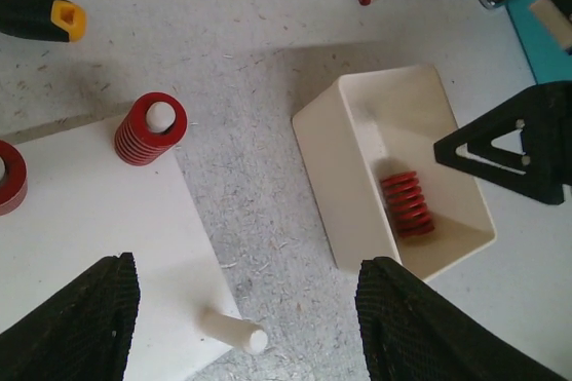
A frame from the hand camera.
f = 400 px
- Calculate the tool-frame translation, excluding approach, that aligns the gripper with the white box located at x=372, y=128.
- right: 0.107 meters / down: 0.076 meters
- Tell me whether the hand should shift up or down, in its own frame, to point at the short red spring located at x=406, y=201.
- down
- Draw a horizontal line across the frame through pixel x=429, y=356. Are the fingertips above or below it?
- above
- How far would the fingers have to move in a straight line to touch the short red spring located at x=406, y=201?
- approximately 0.270 meters
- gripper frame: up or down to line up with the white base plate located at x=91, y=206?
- down
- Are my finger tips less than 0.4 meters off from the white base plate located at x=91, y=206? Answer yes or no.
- yes
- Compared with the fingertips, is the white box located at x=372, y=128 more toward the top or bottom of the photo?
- top
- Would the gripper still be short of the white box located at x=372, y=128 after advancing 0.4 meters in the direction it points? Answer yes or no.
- no
